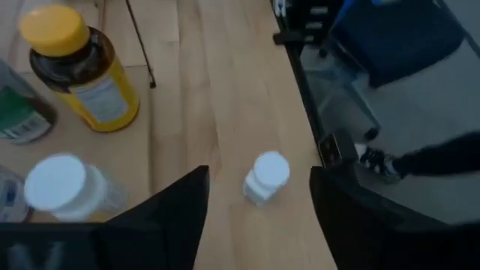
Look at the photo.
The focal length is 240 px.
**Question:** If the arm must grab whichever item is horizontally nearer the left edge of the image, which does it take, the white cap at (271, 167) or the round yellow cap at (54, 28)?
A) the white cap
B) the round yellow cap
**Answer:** B)

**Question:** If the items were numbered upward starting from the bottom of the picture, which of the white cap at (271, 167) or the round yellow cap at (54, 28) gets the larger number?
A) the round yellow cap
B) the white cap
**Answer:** A)

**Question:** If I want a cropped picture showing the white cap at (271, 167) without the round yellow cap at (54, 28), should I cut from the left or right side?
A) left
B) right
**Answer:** A)

